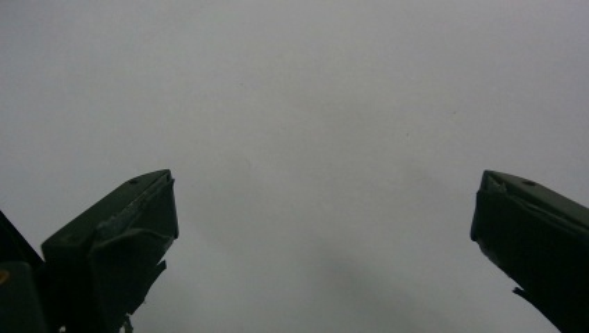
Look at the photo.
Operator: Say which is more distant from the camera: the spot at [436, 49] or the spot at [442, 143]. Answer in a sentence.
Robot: In this photo, of the spot at [436, 49] and the spot at [442, 143], the more distant one is the spot at [436, 49].
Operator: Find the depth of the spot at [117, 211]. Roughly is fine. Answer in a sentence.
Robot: From where the picture was taken, the spot at [117, 211] is about 7 cm away.
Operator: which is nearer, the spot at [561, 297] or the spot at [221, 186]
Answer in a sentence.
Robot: Between the spot at [221, 186] and the spot at [561, 297], the nearer to the camera turns out to be the spot at [561, 297].
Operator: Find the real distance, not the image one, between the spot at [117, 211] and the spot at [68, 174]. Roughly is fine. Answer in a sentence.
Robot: A string stretched from the spot at [117, 211] to the spot at [68, 174] would measure 15 cm.
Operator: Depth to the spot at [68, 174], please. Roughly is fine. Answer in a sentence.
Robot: The distance from the camera to the spot at [68, 174] is 18 cm.
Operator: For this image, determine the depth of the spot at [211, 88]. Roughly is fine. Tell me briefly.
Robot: The spot at [211, 88] sits 21 cm from the camera.
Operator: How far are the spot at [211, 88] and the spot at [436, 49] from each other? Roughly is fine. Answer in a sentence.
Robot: A string stretched from the spot at [211, 88] to the spot at [436, 49] would measure 17 cm.
